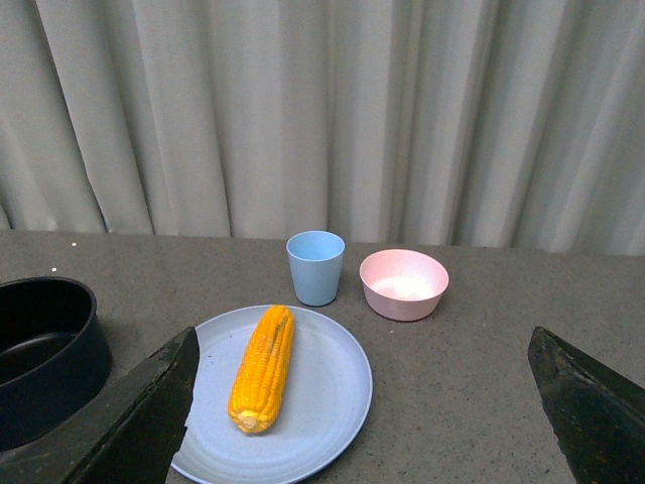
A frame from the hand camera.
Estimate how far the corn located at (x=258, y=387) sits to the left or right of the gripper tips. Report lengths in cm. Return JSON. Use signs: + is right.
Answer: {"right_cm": -6.9}
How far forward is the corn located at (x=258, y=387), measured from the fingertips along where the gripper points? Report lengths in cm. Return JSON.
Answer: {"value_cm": 18.0}
